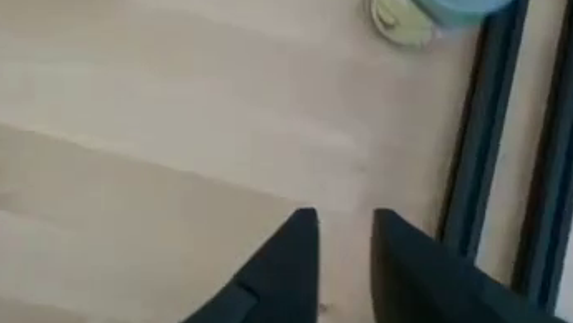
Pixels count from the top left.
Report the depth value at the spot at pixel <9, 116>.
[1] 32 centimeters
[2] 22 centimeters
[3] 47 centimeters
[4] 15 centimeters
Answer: [1]
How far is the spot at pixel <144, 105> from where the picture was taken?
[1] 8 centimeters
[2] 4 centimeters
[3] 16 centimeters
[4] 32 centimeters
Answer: [4]
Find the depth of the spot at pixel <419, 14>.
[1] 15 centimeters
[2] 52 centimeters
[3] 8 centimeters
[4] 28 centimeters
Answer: [4]
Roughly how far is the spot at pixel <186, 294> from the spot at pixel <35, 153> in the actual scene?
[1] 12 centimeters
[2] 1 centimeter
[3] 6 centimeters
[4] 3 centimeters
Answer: [1]
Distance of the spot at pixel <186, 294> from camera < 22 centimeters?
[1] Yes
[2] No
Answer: [2]
